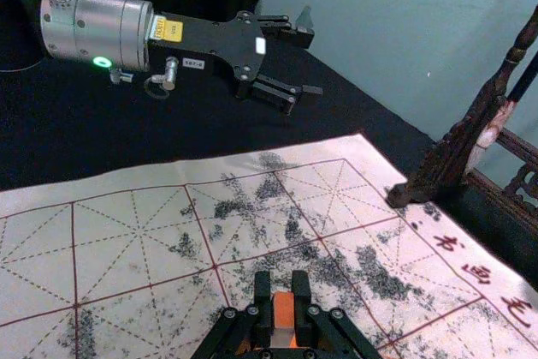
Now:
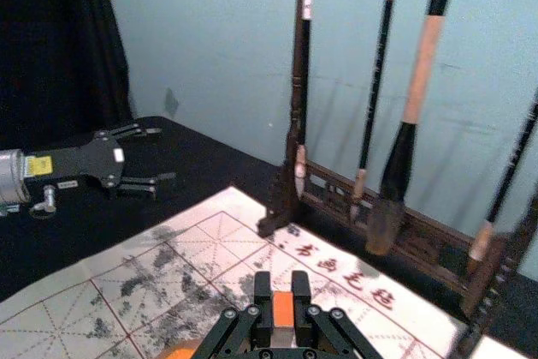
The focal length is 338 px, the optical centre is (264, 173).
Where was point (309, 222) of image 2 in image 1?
[454, 208]
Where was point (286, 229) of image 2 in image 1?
[423, 207]
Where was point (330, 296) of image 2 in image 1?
[481, 318]
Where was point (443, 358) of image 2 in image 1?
out of view
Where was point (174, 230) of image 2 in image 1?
[284, 161]
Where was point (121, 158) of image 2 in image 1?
[262, 51]
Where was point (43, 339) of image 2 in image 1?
[123, 233]
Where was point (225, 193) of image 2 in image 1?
[351, 139]
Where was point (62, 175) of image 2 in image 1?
[191, 49]
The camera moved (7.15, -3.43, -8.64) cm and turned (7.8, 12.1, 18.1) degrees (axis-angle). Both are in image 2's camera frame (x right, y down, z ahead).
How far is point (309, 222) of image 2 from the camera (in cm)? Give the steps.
Same point in image 1: (454, 208)
Lens distortion: small
With the camera's turn undone = (454, 208) rotated by (-7.8, -12.1, -18.1) degrees = (380, 204)
Shift in x = 380 - 309 = 71 px
Pixels from centre = 380 - 264 = 116 px
Depth = (focal length * move right - pixels from centre * move ahead) / shift = (338 * 7.15 - 116 * (-8.64)) / 71 = (2416.7 - (-1002.24)) / 71 = 3418.94 / 71 = 48.2 cm
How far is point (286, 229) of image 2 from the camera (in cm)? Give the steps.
Same point in image 1: (423, 207)
Lens distortion: small
With the camera's turn undone = (423, 207) rotated by (-7.8, -12.1, -18.1) degrees = (354, 212)
Shift in x = 354 - 286 = 68 px
Pixels from centre = 354 - 264 = 90 px
Depth = (focal length * move right - pixels from centre * move ahead) / shift = (338 * 7.15 - 90 * (-8.64)) / 68 = (2416.7 - (-777.6)) / 68 = 3194.3 / 68 = 47.0 cm
